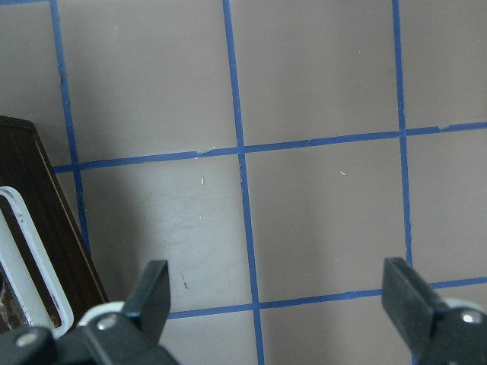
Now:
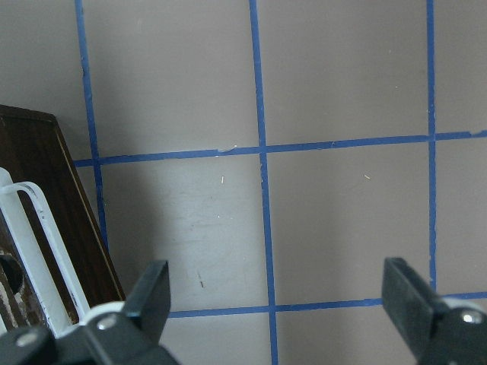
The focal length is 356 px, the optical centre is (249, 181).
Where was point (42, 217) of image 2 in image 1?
[22, 221]
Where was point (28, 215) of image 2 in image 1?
[7, 220]
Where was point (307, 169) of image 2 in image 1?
[284, 167]
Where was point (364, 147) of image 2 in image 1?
[338, 144]
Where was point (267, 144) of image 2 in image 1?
[245, 144]
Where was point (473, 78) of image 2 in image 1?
[439, 76]
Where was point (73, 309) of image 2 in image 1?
[55, 312]
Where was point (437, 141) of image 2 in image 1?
[407, 137]
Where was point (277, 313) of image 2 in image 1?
[261, 311]
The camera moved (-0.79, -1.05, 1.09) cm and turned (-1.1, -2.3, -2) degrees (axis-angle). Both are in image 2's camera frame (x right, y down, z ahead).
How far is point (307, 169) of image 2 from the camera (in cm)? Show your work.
Match in image 1: (284, 167)
Lens distortion: small
With the camera's turn undone = (284, 167) rotated by (1.1, 2.3, 2) degrees = (299, 162)
Shift in x = 299 - 307 = -8 px, too small to triangulate
Estimated depth ≈ 50.2 cm
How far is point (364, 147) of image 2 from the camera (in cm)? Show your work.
Match in image 1: (338, 144)
Lens distortion: small
With the camera's turn undone = (338, 144) rotated by (1.1, 2.3, 2) degrees = (355, 140)
Shift in x = 355 - 364 = -9 px, too small to triangulate
Estimated depth ≈ 49.8 cm
